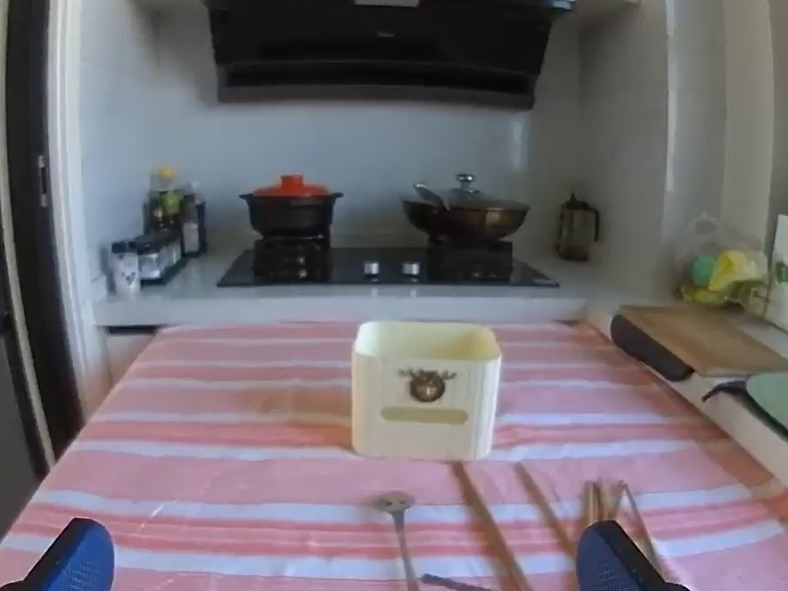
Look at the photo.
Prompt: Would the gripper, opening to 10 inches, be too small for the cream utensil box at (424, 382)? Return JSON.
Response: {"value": false}

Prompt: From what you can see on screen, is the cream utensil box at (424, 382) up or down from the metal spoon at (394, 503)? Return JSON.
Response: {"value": "up"}

